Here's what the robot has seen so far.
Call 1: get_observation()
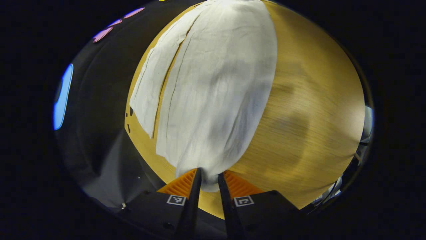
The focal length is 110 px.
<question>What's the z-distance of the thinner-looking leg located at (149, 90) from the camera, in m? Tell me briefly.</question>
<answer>0.251 m, roughly.</answer>
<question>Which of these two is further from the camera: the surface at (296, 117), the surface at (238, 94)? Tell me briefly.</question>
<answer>the surface at (238, 94)</answer>
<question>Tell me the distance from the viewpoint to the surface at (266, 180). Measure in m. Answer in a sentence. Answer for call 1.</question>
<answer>Its depth is about 0.100 m.</answer>
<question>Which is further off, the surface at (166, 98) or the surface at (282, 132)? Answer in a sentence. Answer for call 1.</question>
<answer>The surface at (166, 98) is the more distant one.</answer>
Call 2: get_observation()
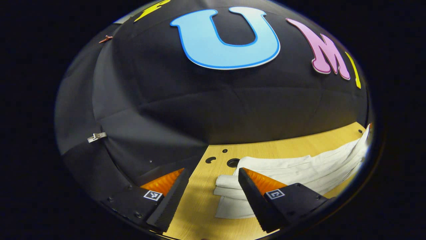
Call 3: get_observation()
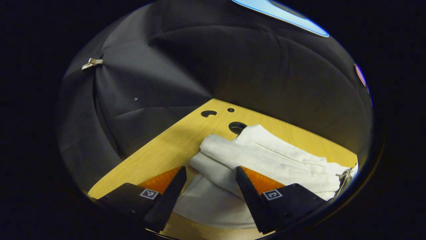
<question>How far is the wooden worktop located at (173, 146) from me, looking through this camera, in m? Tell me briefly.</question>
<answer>Approximately 0.186 m.</answer>
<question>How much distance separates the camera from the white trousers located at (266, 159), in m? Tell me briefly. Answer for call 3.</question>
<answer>Maybe 0.165 m.</answer>
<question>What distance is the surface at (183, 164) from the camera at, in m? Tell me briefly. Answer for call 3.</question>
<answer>Roughly 0.156 m.</answer>
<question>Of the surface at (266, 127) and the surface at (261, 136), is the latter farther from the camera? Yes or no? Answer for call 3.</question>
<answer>No.</answer>
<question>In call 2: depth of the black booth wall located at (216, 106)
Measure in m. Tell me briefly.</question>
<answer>About 0.340 m.</answer>
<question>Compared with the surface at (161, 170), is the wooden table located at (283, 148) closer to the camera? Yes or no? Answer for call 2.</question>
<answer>Yes.</answer>
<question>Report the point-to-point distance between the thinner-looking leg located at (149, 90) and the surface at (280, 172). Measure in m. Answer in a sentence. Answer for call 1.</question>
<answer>They're about 0.343 m apart.</answer>
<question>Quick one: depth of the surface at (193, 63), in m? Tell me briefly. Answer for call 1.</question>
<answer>Somewhere near 0.159 m.</answer>
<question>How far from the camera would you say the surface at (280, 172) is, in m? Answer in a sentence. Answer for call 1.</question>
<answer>That's 0.092 m.</answer>
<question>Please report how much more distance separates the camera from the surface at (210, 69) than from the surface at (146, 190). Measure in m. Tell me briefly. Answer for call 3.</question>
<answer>Roughly 0.216 m farther from the camera.</answer>
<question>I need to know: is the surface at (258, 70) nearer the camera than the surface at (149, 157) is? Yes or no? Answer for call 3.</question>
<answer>No.</answer>
